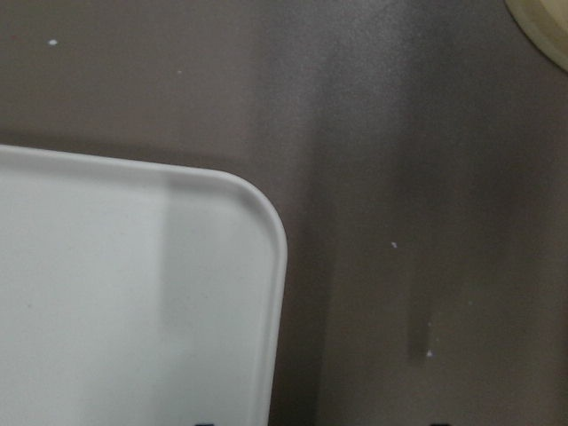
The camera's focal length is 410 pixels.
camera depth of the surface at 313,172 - 7.1 inches
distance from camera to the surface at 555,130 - 6.9 inches
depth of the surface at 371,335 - 7.0 inches
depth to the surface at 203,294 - 7.2 inches
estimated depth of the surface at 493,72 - 7.0 inches
